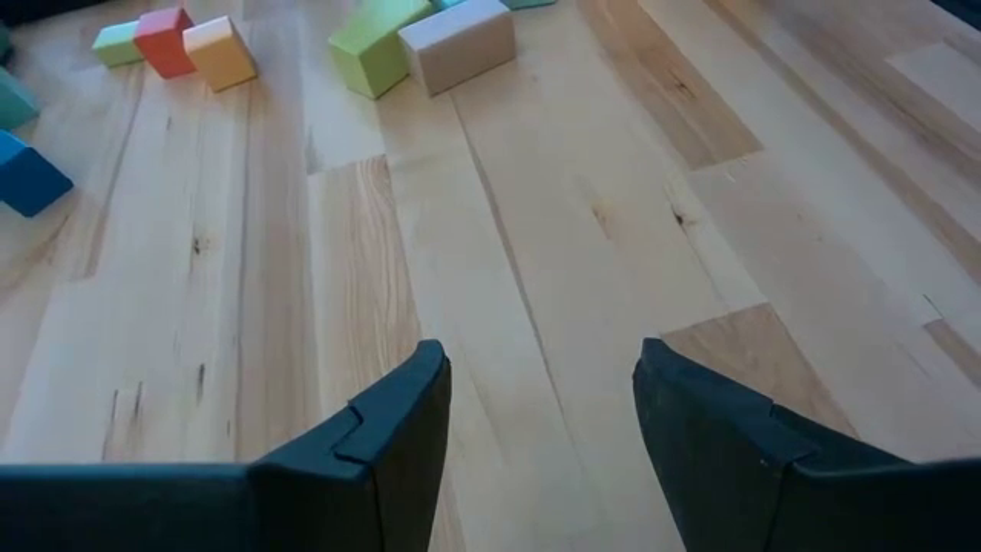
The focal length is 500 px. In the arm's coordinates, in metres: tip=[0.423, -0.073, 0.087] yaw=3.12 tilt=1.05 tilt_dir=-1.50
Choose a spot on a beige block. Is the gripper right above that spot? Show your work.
Beige block: pixel (216, 48)
Where the gripper would land: (561, 477)
Gap right in the picture: about -0.188 m
Gap up in the picture: about 0.252 m
Picture right, in the arm's axes = (cos(yaw), sin(yaw)) = (cos(3.12), sin(3.12)) = (-1.000, 0.022)
Picture up, in the arm's axes = (-sin(yaw), cos(yaw)) = (-0.022, -1.000)
Move = gap right * picture right + gap up * picture up = -0.188 * (-1.000, 0.022) + 0.252 * (-0.022, -1.000) = (0.182, -0.256) m
Target = tip + move = (0.423, -0.073) + (0.182, -0.256) = (0.605, -0.329) m
Length of the move = sqrt(0.182^2 + (-0.256)^2) = 0.314 m
Lined up (within 0.02 m)? 0.314 >= 0.02, so no
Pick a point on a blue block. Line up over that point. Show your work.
Blue block: pixel (36, 183)
Where the gripper would land: (561, 477)
Gap right in the picture: about -0.275 m
Gap up in the picture: about 0.162 m
Picture right, in the arm's axes = (cos(yaw), sin(yaw)) = (cos(3.12), sin(3.12)) = (-1.000, 0.022)
Picture up, in the arm's axes = (-sin(yaw), cos(yaw)) = (-0.022, -1.000)
Move = gap right * picture right + gap up * picture up = -0.275 * (-1.000, 0.022) + 0.162 * (-0.022, -1.000) = (0.271, -0.168) m
Target = tip + move = (0.423, -0.073) + (0.271, -0.168) = (0.694, -0.241) m
Length of the move = sqrt(0.271^2 + (-0.168)^2) = 0.319 m
Already lined up (within 0.02 m)? 0.319 >= 0.02, so no
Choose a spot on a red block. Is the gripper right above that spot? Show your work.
Red block: pixel (161, 25)
Where the gripper would land: (561, 477)
Gap right in the picture: about -0.232 m
Gap up in the picture: about 0.279 m
Picture right, in the arm's axes = (cos(yaw), sin(yaw)) = (cos(3.12), sin(3.12)) = (-1.000, 0.022)
Picture up, in the arm's axes = (-sin(yaw), cos(yaw)) = (-0.022, -1.000)
Move = gap right * picture right + gap up * picture up = -0.232 * (-1.000, 0.022) + 0.279 * (-0.022, -1.000) = (0.226, -0.284) m
Target = tip + move = (0.423, -0.073) + (0.226, -0.284) = (0.649, -0.357) m
Length of the move = sqrt(0.226^2 + (-0.284)^2) = 0.363 m
Lined up (within 0.02 m)? 0.363 >= 0.02, so no
